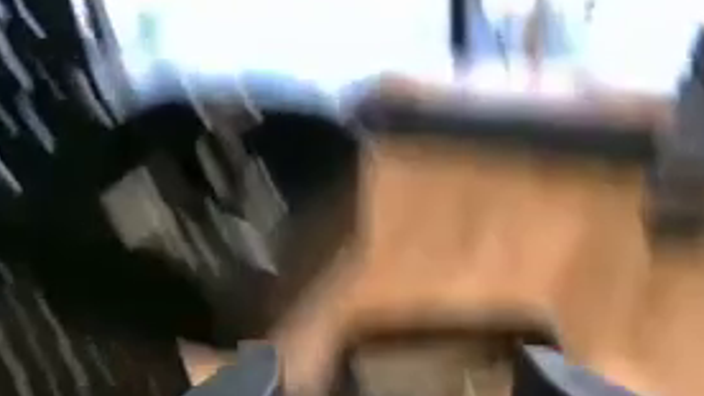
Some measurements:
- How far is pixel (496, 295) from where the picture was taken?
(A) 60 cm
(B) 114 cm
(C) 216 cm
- (A) 60 cm
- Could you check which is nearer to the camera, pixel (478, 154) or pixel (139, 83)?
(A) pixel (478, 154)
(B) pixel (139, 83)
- (B) pixel (139, 83)
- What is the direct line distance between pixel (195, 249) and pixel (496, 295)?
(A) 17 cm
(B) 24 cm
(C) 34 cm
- (C) 34 cm
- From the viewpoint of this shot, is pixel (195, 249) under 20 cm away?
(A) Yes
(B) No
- (B) No
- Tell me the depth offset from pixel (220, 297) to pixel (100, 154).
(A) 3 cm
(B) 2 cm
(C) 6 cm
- (C) 6 cm
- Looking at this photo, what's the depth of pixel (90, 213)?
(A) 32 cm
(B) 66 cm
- (A) 32 cm
